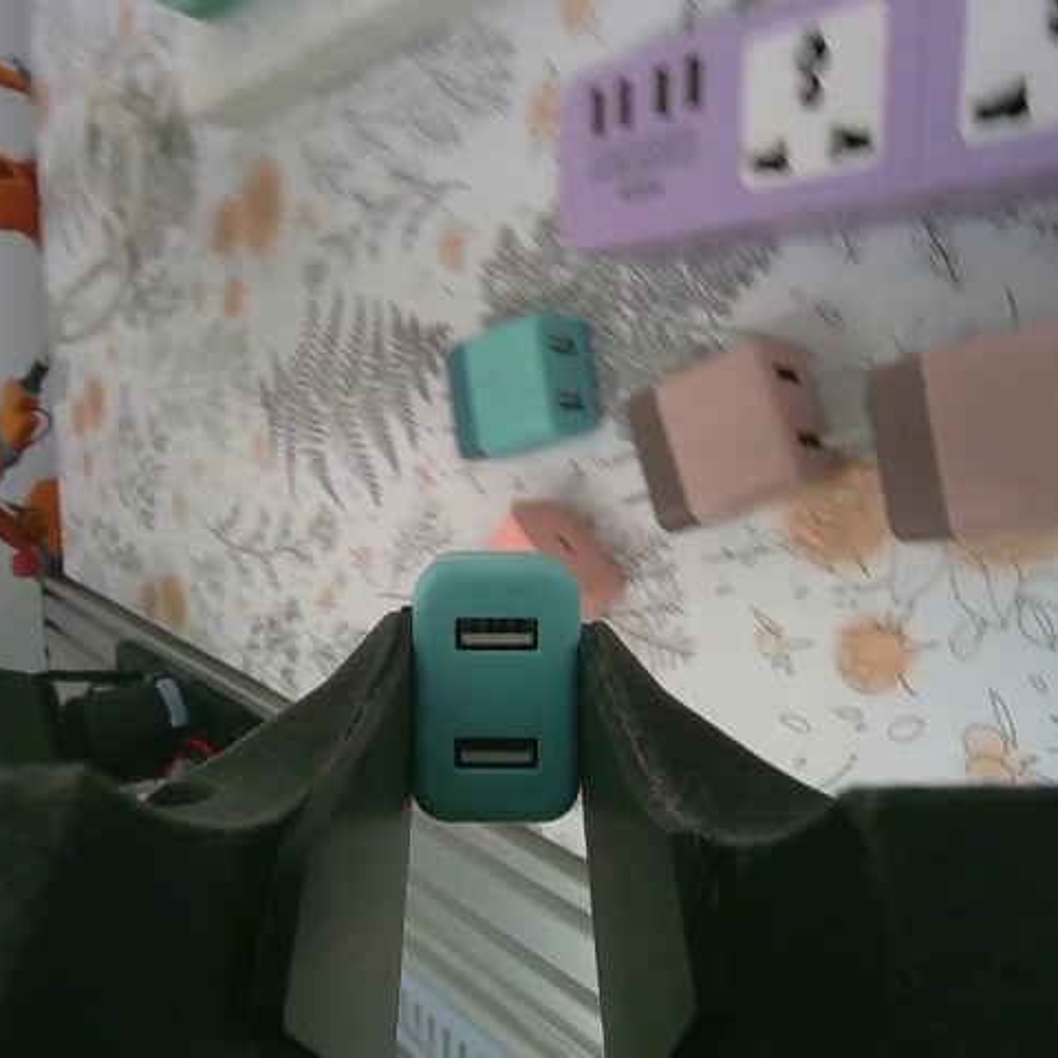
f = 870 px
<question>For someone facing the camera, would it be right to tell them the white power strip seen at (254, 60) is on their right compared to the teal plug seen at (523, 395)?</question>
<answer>Yes.</answer>
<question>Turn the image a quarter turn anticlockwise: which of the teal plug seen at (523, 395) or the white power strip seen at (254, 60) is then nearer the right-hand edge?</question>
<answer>The teal plug.</answer>
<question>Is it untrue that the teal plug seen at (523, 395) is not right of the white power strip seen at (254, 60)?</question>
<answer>Yes.</answer>
